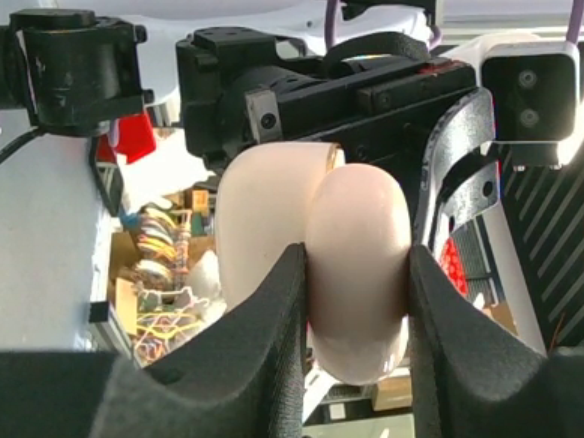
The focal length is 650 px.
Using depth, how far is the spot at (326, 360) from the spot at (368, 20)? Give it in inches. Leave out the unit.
16.0
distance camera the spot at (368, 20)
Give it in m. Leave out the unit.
0.501
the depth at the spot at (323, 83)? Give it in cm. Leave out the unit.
26.6
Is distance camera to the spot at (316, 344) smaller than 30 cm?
yes
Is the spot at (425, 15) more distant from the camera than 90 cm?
no
